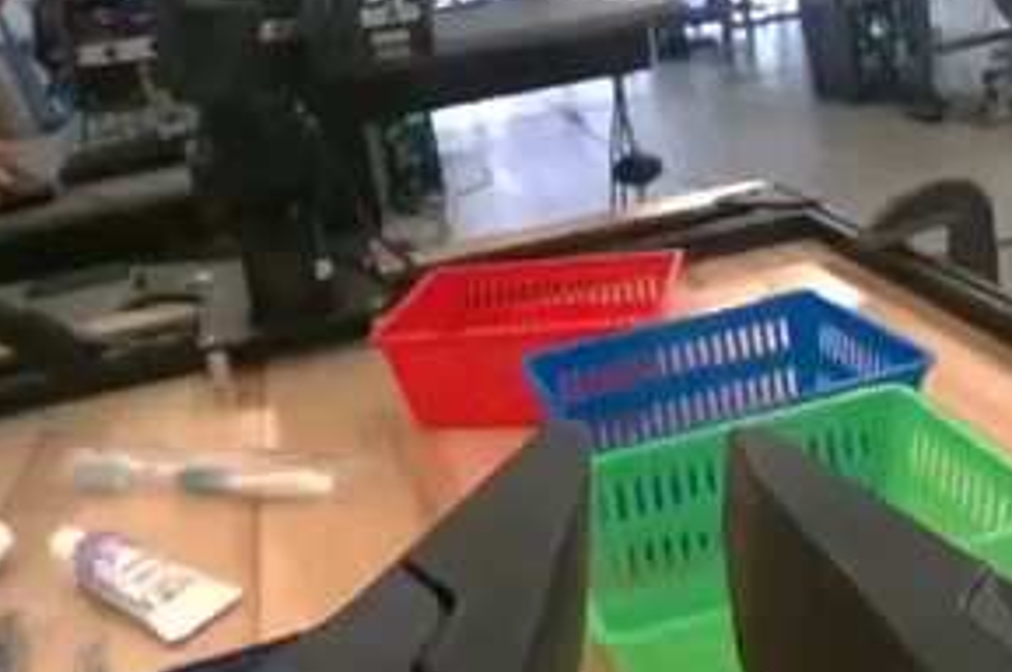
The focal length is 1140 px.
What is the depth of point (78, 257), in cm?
102.9
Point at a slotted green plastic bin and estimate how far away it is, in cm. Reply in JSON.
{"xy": [877, 435], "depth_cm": 43.1}
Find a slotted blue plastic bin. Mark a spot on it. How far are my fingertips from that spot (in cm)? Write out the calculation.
Where the fingertips would meet: at (677, 466), depth ≈ 10.9 cm
Slotted blue plastic bin: at (653, 383), depth ≈ 54.2 cm
Ahead = object depth − fingertip depth = 54.2 − 10.9 = 43.3 cm
Right of the fingertips ≈ 3.0 cm
Down from the fingertips ≈ 3.4 cm
Straight-line distance = √(ahead² + right² + down²) = √(43.3² + 3.0² + 3.4²) = 43.5 cm
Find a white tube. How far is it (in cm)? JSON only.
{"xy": [138, 582], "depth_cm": 47.0}
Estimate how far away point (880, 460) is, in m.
0.433
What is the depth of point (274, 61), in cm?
58.1
